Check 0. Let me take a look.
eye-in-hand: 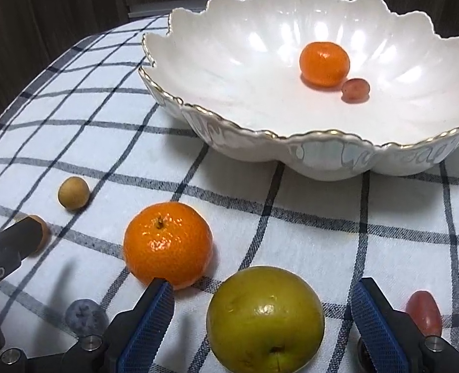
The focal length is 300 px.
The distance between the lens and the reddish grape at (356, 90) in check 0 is 9.0 inches.
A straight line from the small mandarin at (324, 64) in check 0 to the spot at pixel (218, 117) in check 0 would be 5.8 inches long.
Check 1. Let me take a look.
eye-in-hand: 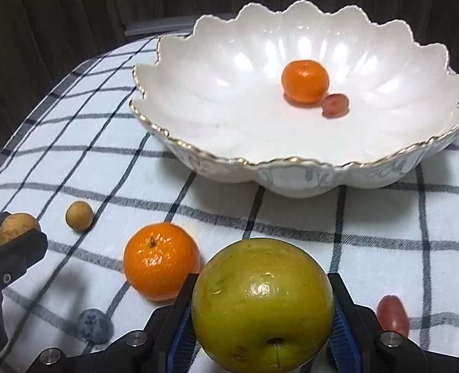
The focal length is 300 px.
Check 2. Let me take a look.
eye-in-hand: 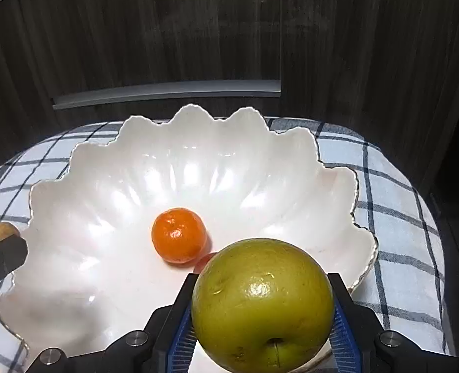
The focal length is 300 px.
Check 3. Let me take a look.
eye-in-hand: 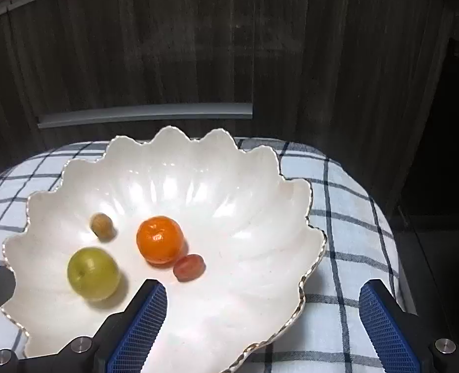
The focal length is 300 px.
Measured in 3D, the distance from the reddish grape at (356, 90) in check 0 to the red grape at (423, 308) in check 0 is 7.1 inches.
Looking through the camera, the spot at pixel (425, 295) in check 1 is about 5.7 inches away.
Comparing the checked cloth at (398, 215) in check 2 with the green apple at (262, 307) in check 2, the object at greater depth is the checked cloth.
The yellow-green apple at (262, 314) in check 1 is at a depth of 3.0 inches.
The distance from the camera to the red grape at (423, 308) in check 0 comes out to 4.6 inches.
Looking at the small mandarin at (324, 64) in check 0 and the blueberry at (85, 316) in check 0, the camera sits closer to the blueberry.
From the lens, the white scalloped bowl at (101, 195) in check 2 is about 11.4 inches away.
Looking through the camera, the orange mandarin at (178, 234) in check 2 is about 9.0 inches away.
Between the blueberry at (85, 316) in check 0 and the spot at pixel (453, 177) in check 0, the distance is 10.0 inches.
